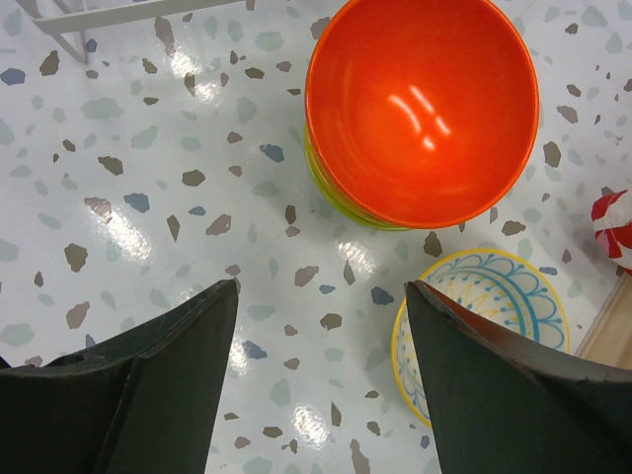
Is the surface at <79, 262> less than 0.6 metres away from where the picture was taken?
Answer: yep
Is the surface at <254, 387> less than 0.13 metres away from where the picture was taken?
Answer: nope
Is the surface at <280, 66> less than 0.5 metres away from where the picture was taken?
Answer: yep
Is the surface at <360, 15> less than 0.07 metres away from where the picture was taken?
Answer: nope
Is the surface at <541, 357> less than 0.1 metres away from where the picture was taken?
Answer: yep
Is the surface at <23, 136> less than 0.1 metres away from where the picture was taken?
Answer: nope
